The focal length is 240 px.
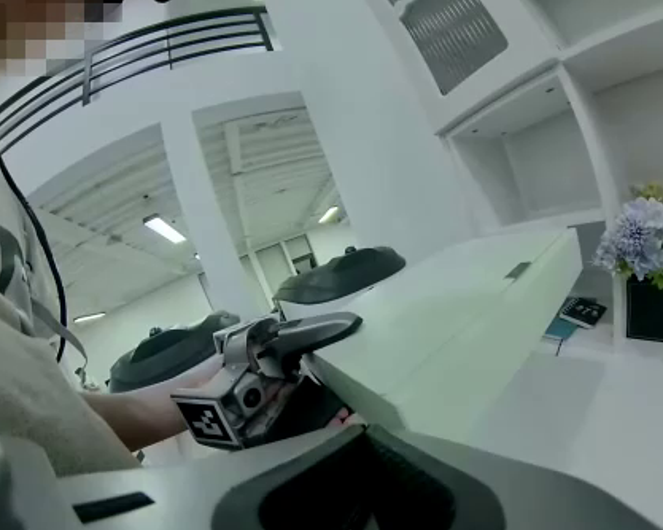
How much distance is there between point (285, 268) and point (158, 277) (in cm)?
245.5

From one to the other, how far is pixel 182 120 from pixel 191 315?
373.2 cm

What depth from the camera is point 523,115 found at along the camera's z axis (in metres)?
0.368

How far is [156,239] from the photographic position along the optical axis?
334.1 cm

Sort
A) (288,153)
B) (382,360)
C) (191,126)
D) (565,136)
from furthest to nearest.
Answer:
1. (288,153)
2. (191,126)
3. (565,136)
4. (382,360)

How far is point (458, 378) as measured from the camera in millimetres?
107

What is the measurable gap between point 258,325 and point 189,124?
65.18 inches

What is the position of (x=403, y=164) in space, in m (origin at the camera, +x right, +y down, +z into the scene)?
(0.279, -0.417, 0.945)

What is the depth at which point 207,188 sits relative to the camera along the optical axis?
1.365 meters

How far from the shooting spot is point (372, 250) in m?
0.834

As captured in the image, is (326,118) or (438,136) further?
(326,118)

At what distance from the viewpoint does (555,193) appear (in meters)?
0.425

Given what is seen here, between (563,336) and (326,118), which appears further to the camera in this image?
(326,118)

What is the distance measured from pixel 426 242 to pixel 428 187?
227 millimetres

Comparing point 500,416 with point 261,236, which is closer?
point 500,416

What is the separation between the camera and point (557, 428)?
0.592 feet

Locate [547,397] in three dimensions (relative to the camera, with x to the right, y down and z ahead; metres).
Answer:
(0.321, 0.186, 0.234)

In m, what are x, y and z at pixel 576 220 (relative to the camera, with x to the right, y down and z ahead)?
(0.401, -0.098, 0.286)

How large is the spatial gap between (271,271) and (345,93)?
3.420 meters

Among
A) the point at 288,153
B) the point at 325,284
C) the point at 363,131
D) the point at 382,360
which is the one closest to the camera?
the point at 382,360

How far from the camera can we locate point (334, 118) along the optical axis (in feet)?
4.301

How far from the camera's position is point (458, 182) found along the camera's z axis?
468 mm

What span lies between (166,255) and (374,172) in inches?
172.38
